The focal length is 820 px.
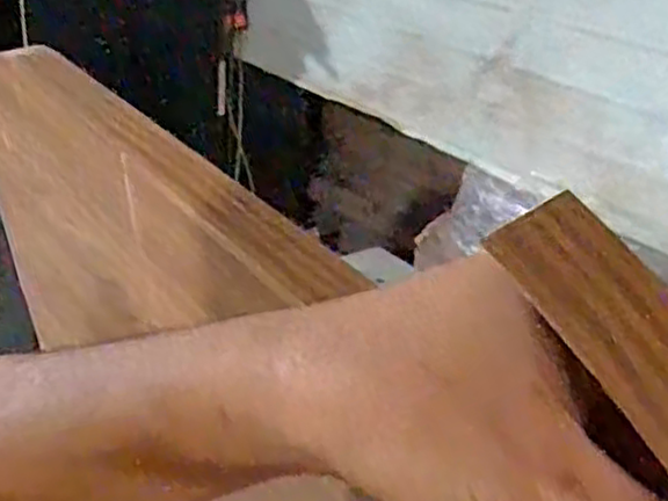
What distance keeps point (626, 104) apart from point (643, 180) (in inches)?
5.18

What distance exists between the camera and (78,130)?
0.508 meters

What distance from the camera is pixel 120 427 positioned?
0.259m

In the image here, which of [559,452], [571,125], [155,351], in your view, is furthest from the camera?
[571,125]

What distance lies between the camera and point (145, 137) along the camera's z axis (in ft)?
1.549

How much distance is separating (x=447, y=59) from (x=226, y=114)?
0.773 metres

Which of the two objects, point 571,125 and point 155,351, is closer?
point 155,351

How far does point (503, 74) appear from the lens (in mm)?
1616

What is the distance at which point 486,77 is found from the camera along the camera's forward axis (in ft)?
5.355

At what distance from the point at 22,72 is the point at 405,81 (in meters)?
1.240

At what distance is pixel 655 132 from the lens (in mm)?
1354

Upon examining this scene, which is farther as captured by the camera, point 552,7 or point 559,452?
point 552,7

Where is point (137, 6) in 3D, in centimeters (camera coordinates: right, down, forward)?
(-49.4, -61.5, 205.0)

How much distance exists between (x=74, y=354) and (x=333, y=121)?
70.81 inches

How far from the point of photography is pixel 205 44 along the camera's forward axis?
2.262 m

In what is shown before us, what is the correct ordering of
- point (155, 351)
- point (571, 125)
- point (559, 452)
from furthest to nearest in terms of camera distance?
1. point (571, 125)
2. point (155, 351)
3. point (559, 452)

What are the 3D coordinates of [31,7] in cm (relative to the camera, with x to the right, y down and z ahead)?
(-73.5, -59.2, 198.5)

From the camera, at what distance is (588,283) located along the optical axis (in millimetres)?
202

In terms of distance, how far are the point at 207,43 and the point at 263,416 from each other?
2.180 metres

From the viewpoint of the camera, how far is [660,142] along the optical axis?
134.7cm

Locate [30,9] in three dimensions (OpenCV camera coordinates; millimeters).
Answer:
(-742, -590, 1997)
